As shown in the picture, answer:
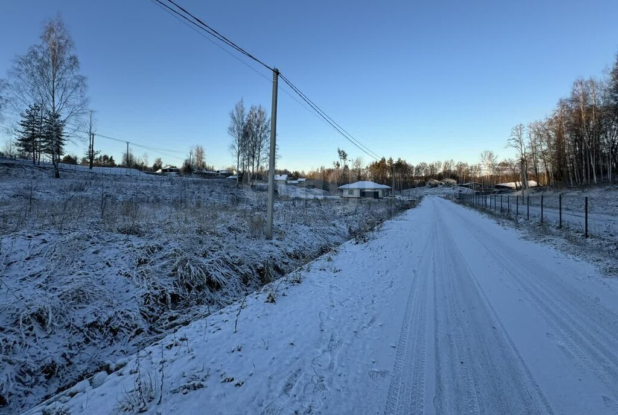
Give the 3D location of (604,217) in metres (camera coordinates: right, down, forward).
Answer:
(18.68, 0.63, 17.41)

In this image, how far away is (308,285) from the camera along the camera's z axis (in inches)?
247

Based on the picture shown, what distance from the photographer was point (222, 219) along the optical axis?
11.4m

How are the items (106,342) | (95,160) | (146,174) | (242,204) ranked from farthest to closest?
(95,160) > (146,174) > (242,204) > (106,342)

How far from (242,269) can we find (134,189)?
20.6 meters

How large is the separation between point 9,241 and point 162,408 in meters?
6.07

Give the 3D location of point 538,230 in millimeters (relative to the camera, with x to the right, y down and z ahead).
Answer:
(10444, 1059, 12555)

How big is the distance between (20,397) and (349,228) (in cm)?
1390

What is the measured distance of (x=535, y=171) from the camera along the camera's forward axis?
66.2 metres

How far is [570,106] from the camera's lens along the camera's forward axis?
41562mm

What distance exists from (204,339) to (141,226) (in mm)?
5879

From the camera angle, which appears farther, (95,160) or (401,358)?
(95,160)

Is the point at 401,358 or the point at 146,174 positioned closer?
the point at 401,358

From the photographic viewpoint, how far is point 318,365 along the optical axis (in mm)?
3174

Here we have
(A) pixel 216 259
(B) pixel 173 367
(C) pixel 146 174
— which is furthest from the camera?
(C) pixel 146 174

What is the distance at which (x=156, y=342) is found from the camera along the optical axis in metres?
4.11

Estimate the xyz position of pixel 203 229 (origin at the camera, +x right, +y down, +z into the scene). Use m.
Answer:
(-3.53, 0.73, 9.18)

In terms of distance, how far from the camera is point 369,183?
63.7 m

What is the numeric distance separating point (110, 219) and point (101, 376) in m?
6.66

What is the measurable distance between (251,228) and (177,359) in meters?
7.07

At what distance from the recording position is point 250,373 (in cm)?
304

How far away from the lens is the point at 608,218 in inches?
670

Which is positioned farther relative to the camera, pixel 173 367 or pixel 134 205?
pixel 134 205
